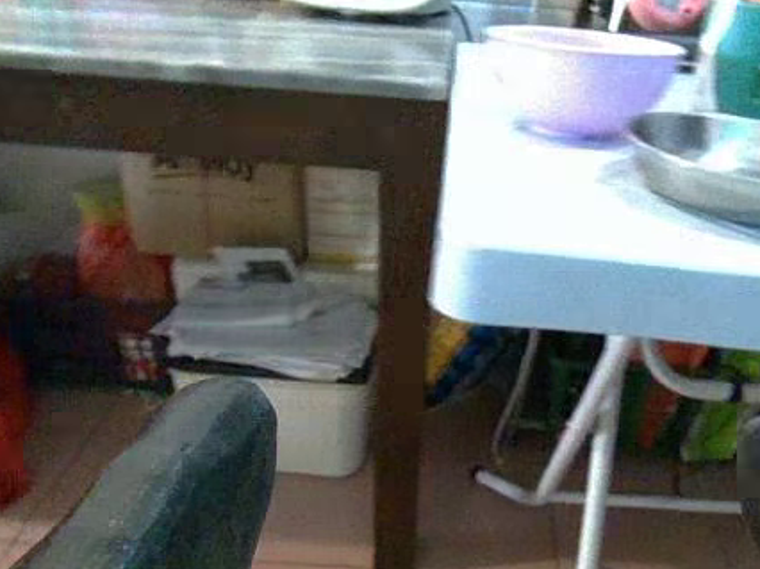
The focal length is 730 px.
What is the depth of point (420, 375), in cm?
89.1
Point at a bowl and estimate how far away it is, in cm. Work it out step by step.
Location: (571, 81)
Edge pixels: (497, 74), (662, 93)
Span in the image = √((662 - 497)² + (93 - 74)²) = 166 px
Real span ≈ 11.2 cm
Distance = focal length · real span / span in the image = 730 · 11.2 / 166 = 49.3 cm
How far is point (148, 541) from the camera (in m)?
0.064
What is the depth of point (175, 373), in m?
1.126
